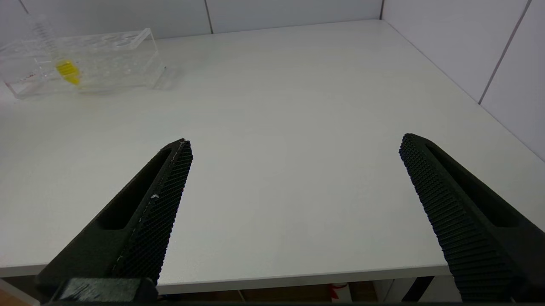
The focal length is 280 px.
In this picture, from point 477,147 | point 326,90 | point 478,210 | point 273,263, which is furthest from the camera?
point 326,90

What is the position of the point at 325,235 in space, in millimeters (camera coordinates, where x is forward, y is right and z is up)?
(260, 48, -74)

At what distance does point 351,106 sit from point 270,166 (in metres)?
0.16

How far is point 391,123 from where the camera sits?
0.37 meters

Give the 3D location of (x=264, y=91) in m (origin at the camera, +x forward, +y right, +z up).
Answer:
(0.459, -0.017, 0.108)

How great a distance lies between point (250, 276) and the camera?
0.787 ft

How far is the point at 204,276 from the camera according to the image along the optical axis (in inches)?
9.50

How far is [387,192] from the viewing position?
0.952 ft

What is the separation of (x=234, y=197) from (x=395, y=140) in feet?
0.69

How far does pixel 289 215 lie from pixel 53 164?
0.32m

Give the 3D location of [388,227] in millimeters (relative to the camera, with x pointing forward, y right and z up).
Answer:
(262, 108, -67)

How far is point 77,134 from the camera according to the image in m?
0.41

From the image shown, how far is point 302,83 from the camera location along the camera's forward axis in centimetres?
46.8

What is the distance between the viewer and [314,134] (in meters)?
0.36

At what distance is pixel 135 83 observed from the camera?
508 millimetres

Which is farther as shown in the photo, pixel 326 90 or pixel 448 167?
pixel 326 90

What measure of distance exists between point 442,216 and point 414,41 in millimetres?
558

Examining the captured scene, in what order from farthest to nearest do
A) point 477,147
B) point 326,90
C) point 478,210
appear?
point 326,90
point 477,147
point 478,210

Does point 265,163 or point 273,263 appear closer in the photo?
point 273,263

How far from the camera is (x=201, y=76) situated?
1.699 feet

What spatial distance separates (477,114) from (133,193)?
0.43 metres

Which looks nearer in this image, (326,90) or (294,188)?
(294,188)

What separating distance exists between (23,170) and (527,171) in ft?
1.95
